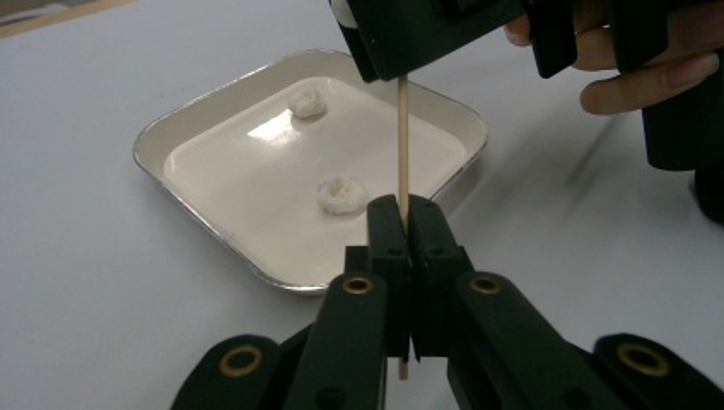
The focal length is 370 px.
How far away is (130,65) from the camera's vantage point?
282 millimetres

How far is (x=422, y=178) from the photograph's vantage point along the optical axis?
0.656ft

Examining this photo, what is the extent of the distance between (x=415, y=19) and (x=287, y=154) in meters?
0.139

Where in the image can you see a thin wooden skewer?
(402, 137)

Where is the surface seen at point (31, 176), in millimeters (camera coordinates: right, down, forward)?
(-182, -16, 202)

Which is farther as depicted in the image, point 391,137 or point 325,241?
point 391,137

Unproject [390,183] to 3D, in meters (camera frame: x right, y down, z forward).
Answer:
(0.015, -0.011, 0.197)

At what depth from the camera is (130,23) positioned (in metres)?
0.333

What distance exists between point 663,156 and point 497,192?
0.232ft

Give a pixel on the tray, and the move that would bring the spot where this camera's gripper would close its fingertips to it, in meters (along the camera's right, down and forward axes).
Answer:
(171, 128), offset (-0.118, -0.051, 0.096)

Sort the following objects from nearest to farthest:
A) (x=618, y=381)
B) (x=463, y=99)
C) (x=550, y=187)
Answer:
1. (x=618, y=381)
2. (x=550, y=187)
3. (x=463, y=99)

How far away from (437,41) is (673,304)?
15.2 cm

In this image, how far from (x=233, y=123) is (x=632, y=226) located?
22.8 cm

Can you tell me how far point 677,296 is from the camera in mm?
156

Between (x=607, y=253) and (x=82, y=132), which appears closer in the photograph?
(x=607, y=253)

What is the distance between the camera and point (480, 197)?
0.638 feet

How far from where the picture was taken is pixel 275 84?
0.251m

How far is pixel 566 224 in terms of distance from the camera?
18.3 cm

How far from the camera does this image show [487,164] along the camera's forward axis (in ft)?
0.694
